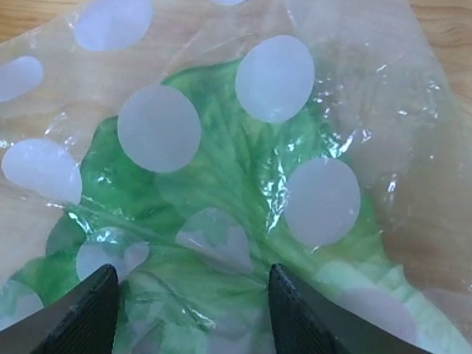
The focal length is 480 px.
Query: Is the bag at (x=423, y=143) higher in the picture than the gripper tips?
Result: yes
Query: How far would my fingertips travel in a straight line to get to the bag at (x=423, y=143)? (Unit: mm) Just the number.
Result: 95
